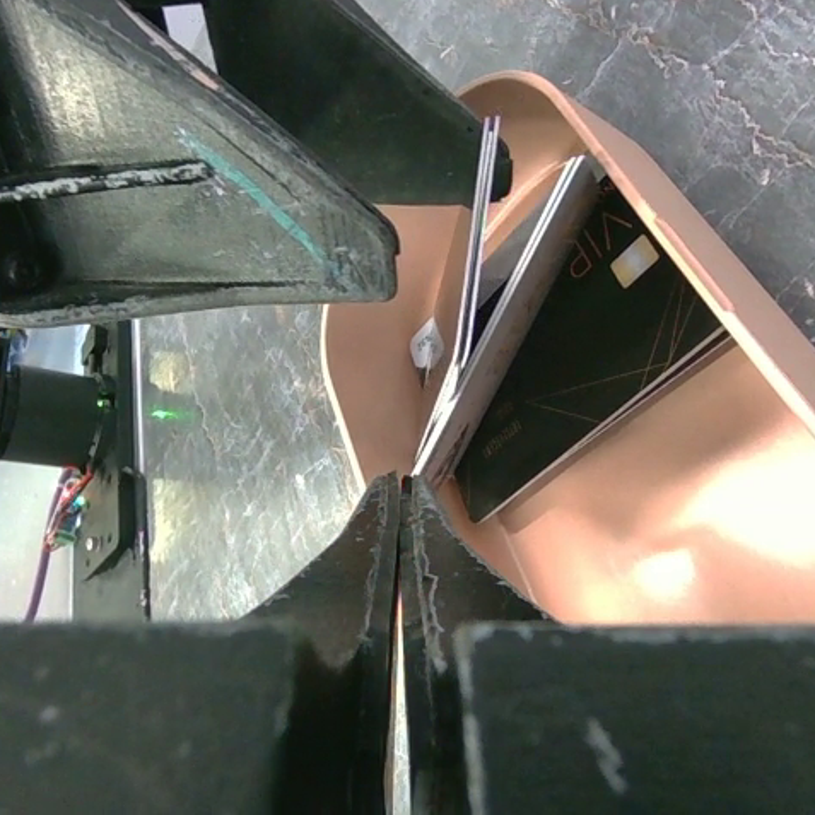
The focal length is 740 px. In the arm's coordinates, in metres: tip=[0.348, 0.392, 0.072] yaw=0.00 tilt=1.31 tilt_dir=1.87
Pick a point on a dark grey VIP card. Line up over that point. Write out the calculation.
Dark grey VIP card: pixel (626, 323)
Where the gripper would land: (581, 518)
Error right in the picture ~ 0.027 m
Error up in the picture ~ 0.041 m
Picture right, in the arm's axes = (cos(yaw), sin(yaw)) = (cos(0.00), sin(0.00)) = (1.000, 0.000)
Picture up, in the arm's axes = (-sin(yaw), cos(yaw)) = (0.000, 1.000)
Move = error right * picture right + error up * picture up = 0.027 * (1.000, 0.000) + 0.041 * (0.000, 1.000) = (0.027, 0.041) m
Goal = tip + move = (0.348, 0.392) + (0.027, 0.041) = (0.375, 0.433) m
Length of the move = sqrt(0.027**2 + 0.041**2) = 0.049 m
Already lined up (within 0.02 m)? 0.049 >= 0.02, so no
